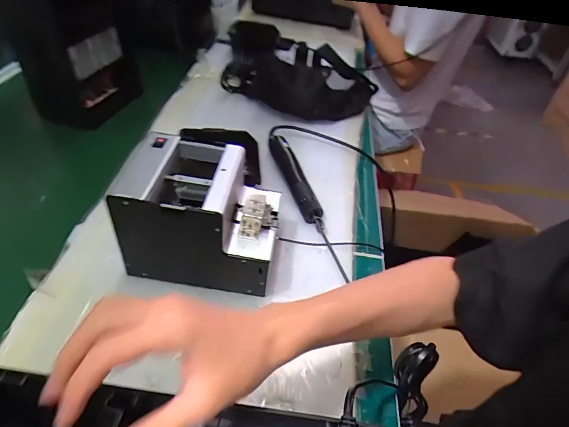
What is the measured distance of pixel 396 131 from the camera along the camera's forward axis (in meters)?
1.263

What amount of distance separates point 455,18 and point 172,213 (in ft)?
3.298

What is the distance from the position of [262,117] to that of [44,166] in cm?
49.7

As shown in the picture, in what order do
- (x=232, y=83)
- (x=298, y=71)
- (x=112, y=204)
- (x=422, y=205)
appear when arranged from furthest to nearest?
(x=422, y=205)
(x=232, y=83)
(x=298, y=71)
(x=112, y=204)

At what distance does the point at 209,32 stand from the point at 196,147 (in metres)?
0.747

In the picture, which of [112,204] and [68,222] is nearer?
[112,204]

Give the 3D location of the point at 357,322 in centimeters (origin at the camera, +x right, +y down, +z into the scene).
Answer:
(5.8, 8.6, 29.0)

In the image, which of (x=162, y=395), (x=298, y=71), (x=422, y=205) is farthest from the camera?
(x=422, y=205)

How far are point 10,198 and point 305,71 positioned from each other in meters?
0.708

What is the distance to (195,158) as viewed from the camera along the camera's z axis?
47.8 centimetres

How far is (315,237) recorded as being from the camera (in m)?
0.555

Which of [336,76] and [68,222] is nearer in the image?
[336,76]

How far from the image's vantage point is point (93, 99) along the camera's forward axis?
0.765 metres

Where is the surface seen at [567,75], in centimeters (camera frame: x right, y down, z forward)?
(168.9, -82.5, 220.7)

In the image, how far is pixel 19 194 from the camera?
0.828 metres

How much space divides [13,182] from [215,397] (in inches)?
32.89

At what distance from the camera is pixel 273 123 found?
2.743 ft

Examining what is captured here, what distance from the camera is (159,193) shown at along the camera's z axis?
17.59 inches

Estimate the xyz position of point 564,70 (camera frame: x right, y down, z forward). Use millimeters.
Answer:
(1697, -870, 2242)

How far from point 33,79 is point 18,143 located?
0.158m

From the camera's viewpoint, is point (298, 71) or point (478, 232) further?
point (478, 232)

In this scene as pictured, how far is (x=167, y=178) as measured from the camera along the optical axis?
435mm

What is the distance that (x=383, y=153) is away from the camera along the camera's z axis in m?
1.316
